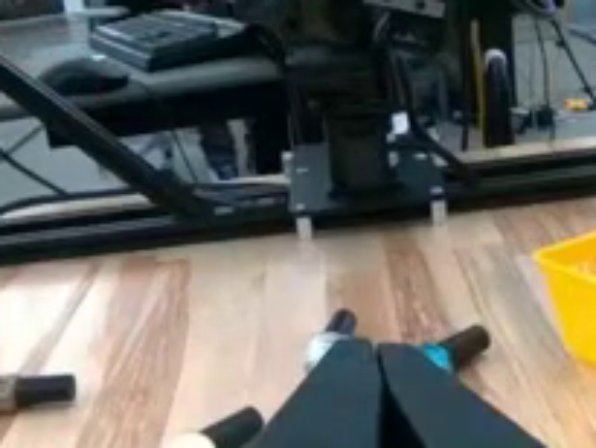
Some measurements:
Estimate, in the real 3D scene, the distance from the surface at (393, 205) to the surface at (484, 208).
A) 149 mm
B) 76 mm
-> B)
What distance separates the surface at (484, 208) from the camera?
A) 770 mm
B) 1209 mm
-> A)
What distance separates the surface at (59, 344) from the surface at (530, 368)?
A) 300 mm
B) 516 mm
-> A)
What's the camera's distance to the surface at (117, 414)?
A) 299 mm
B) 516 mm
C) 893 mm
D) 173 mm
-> B)
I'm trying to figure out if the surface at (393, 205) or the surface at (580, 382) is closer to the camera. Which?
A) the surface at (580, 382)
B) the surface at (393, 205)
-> A)
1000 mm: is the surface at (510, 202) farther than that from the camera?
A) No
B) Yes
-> A)
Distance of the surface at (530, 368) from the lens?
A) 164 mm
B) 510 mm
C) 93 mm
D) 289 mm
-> B)
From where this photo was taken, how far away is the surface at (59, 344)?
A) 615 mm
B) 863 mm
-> A)
